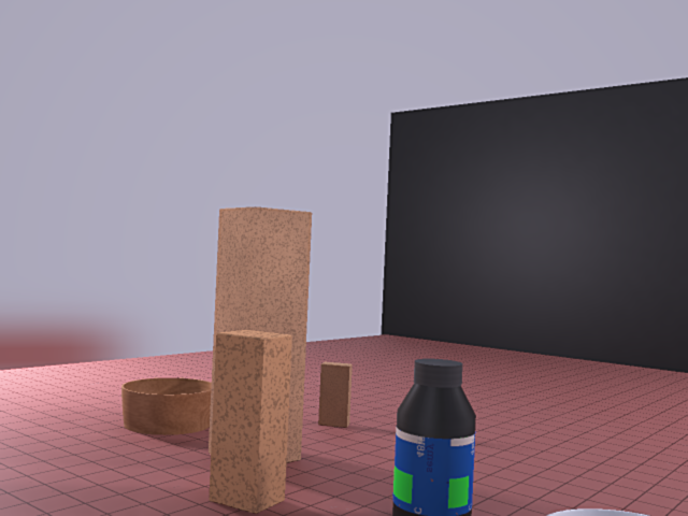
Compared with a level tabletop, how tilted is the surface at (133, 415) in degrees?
83
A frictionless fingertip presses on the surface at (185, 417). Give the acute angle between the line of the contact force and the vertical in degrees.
84
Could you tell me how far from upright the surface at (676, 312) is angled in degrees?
0
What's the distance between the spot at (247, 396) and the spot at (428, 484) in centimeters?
13
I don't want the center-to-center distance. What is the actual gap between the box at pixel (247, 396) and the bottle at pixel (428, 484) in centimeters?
8
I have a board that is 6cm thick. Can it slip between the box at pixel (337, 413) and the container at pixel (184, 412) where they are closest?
yes
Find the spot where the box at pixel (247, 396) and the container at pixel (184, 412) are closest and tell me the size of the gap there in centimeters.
15
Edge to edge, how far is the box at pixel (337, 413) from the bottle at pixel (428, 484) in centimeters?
23
